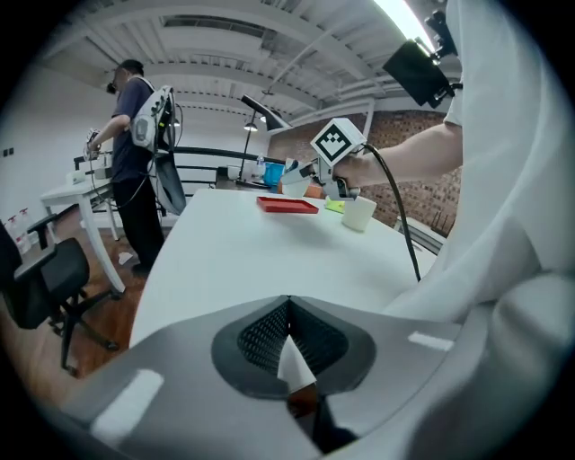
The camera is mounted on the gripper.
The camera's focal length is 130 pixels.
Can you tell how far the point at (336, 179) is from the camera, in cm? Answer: 27.1 cm
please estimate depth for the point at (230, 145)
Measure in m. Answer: 4.679 m
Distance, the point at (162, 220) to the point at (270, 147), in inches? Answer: 226.7 in
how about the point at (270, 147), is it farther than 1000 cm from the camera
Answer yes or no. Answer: no
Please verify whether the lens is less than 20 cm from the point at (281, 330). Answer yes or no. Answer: yes
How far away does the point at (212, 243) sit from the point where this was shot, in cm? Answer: 20.1 cm
